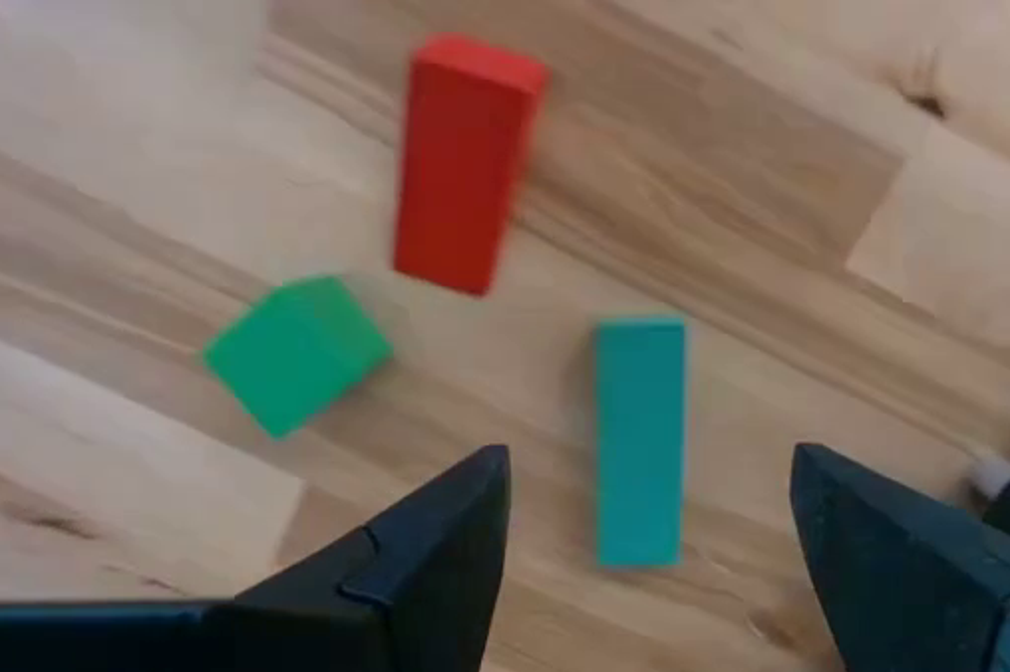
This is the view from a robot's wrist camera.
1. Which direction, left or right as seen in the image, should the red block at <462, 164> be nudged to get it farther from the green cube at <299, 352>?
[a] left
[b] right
b
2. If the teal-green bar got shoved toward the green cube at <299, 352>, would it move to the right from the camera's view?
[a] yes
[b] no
b
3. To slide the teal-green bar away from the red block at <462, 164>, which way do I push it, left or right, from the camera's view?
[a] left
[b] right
b
